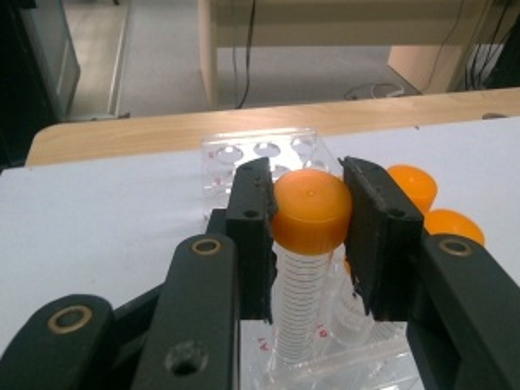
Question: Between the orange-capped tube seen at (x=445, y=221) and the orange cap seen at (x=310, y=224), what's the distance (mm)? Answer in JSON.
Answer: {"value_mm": 43}

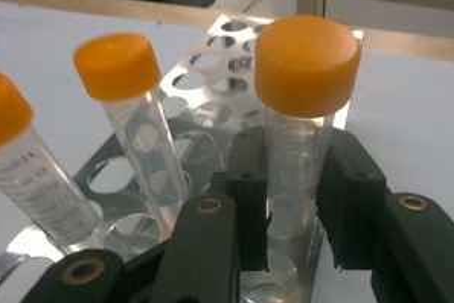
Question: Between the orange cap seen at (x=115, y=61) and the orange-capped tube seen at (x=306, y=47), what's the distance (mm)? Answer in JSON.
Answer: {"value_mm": 54}

